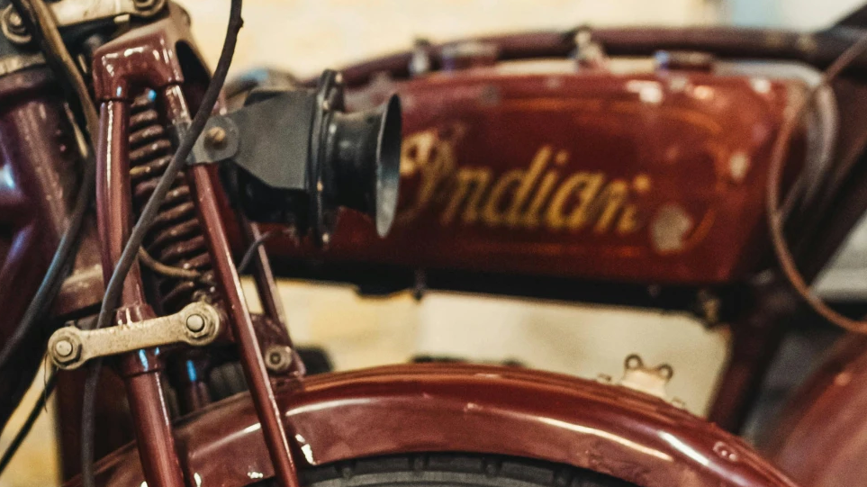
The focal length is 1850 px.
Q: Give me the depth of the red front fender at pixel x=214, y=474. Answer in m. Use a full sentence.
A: The camera is separated from the red front fender at pixel x=214, y=474 by 1.136 m.
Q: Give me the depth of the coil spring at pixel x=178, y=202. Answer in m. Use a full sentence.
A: The camera is separated from the coil spring at pixel x=178, y=202 by 1.173 m.
